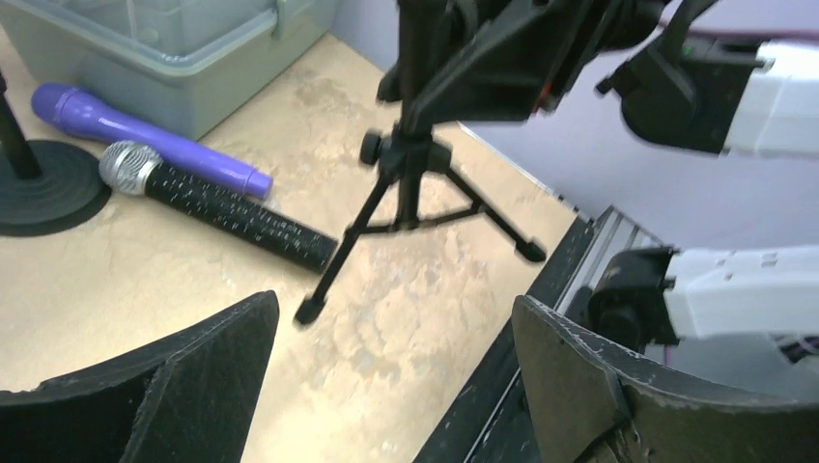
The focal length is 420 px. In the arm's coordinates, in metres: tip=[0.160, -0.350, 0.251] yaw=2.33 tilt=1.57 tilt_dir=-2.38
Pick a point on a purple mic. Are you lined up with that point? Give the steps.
Purple mic: at (67, 106)
Where the gripper would land if lowered straight down: below the picture
Error right in the picture ≈ -0.290 m
Error up in the picture ≈ 0.277 m
Picture right, in the arm's axes = (cos(yaw), sin(yaw)) = (cos(2.33), sin(2.33)) = (-0.688, 0.725)
Picture up, in the arm's axes = (-sin(yaw), cos(yaw)) = (-0.725, -0.688)
Move = error right · picture right + error up · picture up = -0.290 · (-0.688, 0.725) + 0.277 · (-0.725, -0.688) = (-0.001, -0.401) m
New position = tip + move = (0.160, -0.350) + (-0.001, -0.401) = (0.159, -0.751) m
Length of the move = √((-0.001)² + (-0.401)²) = 0.401 m
Lined up (within 0.02 m)? 0.401 ≥ 0.02, so no
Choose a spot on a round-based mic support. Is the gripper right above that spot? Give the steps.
Round-based mic support: at (55, 193)
Where the gripper would land if lowered straight down: below the picture
Error right in the picture ≈ -0.263 m
Error up in the picture ≈ 0.189 m
Picture right, in the arm's axes = (cos(yaw), sin(yaw)) = (cos(2.33), sin(2.33)) = (-0.688, 0.725)
Picture up, in the arm's axes = (-sin(yaw), cos(yaw)) = (-0.725, -0.688)
Move = error right · picture right + error up · picture up = -0.263 · (-0.688, 0.725) + 0.189 · (-0.725, -0.688) = (0.044, -0.321) m
New position = tip + move = (0.160, -0.350) + (0.044, -0.321) = (0.204, -0.671) m
Length of the move = √(0.044² + (-0.321)²) = 0.324 m
Lined up (within 0.02 m)? 0.324 ≥ 0.02, so no
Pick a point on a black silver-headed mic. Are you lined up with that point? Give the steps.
Black silver-headed mic: at (134, 173)
Where the gripper would land if lowered straight down: below the picture
Error right in the picture ≈ -0.206 m
Error up in the picture ≈ 0.215 m
Picture right, in the arm's axes = (cos(yaw), sin(yaw)) = (cos(2.33), sin(2.33)) = (-0.688, 0.725)
Picture up, in the arm's axes = (-sin(yaw), cos(yaw)) = (-0.725, -0.688)
Move = error right · picture right + error up · picture up = -0.206 · (-0.688, 0.725) + 0.215 · (-0.725, -0.688) = (-0.014, -0.297) m
New position = tip + move = (0.160, -0.350) + (-0.014, -0.297) = (0.146, -0.647) m
Length of the move = √((-0.014)² + (-0.297)²) = 0.297 m
Lined up (within 0.02 m)? 0.297 ≥ 0.02, so no
